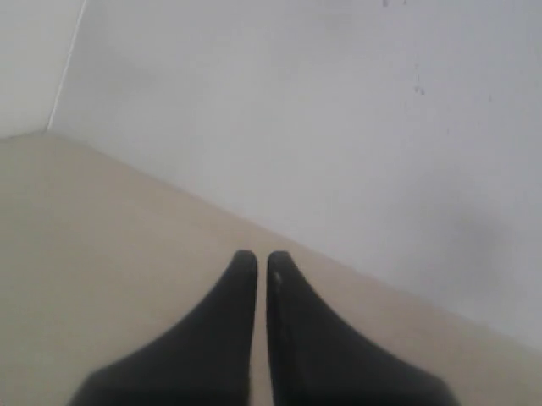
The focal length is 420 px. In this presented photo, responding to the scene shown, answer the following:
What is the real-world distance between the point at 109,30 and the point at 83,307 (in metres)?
0.40

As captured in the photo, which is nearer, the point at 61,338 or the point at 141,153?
the point at 61,338

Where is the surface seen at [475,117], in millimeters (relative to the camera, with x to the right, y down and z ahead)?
(277, -90, 565)

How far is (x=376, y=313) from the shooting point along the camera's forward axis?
1.913ft

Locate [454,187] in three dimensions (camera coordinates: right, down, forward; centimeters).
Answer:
(26.3, 0.4, 59.7)

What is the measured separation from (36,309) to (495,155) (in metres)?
0.57

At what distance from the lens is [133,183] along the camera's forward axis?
0.63 metres

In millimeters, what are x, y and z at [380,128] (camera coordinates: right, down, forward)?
(156, -78, 587)

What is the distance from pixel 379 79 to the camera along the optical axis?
569 mm

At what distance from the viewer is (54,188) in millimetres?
543

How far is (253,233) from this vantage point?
0.62 meters

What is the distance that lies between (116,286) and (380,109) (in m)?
0.40

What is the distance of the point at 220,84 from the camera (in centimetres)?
59.6

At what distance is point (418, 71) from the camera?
560 millimetres

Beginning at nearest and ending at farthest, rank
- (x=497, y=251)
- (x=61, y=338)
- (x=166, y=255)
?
(x=61, y=338) < (x=166, y=255) < (x=497, y=251)

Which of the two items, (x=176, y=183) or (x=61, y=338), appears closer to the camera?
(x=61, y=338)

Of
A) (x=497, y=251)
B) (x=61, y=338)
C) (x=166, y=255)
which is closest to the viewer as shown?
(x=61, y=338)

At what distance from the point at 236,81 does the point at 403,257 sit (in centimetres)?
36.4

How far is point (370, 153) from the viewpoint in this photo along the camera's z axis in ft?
1.96

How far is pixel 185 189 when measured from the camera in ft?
2.13

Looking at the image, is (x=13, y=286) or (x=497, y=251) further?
(x=497, y=251)

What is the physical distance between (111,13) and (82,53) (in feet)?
0.24

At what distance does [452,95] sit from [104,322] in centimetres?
49.8
